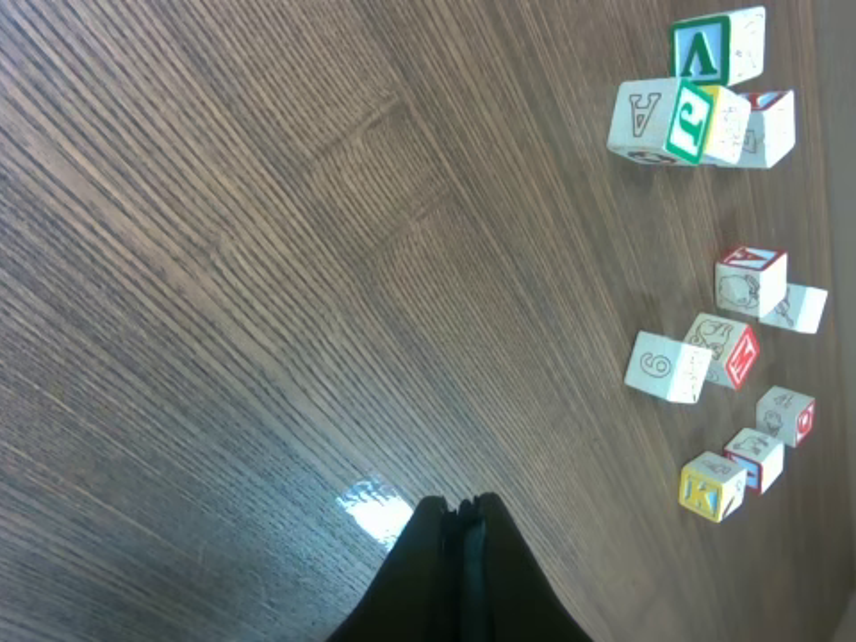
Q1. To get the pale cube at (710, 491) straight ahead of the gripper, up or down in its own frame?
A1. down

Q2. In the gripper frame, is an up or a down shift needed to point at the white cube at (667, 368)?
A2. down

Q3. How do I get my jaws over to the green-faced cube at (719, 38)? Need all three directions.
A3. right by 0.112 m / up by 0.073 m / forward by 0.211 m

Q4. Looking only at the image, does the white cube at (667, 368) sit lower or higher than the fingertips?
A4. higher

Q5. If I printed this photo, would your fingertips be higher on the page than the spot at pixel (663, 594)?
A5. yes

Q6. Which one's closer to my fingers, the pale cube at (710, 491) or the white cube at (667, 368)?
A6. the white cube

